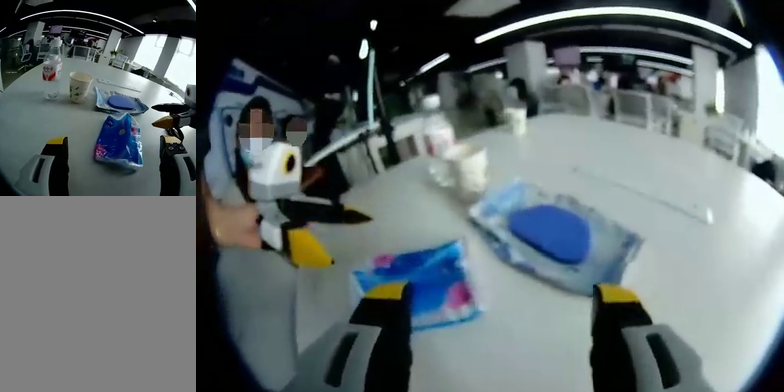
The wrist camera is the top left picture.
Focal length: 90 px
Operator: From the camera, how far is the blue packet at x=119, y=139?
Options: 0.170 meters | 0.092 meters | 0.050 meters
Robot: 0.170 meters
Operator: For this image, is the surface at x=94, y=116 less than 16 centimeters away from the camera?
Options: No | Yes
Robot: No
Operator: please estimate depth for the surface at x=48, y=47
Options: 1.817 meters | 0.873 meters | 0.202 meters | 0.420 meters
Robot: 1.817 meters
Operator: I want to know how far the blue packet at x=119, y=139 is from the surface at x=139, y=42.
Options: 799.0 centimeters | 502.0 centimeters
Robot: 502.0 centimeters
